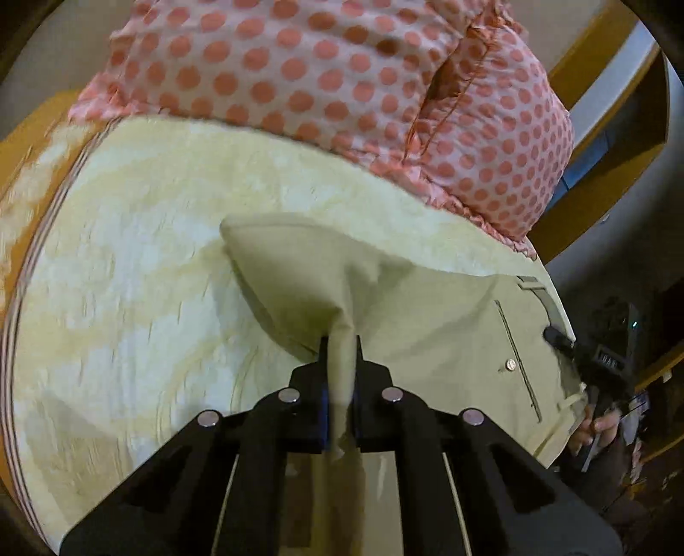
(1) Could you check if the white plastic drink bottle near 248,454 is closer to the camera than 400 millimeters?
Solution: I can't tell, because I don't see any white plastic drink bottle.
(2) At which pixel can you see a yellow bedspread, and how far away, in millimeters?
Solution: 128,278, 110 millimeters
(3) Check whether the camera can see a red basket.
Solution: nope
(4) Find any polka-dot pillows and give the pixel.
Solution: 342,73
